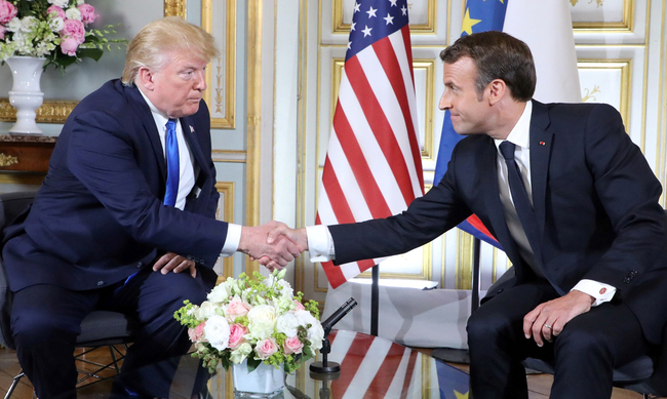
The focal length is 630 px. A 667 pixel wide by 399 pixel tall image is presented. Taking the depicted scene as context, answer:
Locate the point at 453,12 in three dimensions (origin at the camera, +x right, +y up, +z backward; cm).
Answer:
(67, 104, -350)

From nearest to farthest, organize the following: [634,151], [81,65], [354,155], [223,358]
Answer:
[223,358]
[634,151]
[354,155]
[81,65]

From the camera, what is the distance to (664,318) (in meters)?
1.60

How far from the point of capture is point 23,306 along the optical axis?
1.75 m

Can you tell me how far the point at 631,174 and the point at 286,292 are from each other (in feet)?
3.05

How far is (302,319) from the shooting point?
54.3 inches

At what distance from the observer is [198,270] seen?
2158mm

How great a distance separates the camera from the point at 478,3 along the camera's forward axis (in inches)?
110

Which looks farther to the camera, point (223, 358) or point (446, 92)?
point (446, 92)

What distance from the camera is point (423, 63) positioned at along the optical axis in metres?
3.55

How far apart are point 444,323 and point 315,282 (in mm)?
885

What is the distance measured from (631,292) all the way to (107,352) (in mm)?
2391

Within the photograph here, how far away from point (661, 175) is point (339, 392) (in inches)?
104

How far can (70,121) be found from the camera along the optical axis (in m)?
1.95

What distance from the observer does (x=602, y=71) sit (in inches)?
134

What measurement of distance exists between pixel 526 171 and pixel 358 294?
1848 mm

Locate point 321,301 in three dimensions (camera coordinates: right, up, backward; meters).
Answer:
(-0.07, -0.62, -3.81)

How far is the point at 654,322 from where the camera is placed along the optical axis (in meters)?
1.57

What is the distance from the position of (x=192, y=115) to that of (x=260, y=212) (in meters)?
1.32

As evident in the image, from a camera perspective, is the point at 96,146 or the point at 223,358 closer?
the point at 223,358

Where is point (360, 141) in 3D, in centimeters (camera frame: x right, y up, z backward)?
(13, 27, -290)

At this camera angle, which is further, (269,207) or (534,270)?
(269,207)

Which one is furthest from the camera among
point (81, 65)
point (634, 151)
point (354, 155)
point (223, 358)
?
point (81, 65)
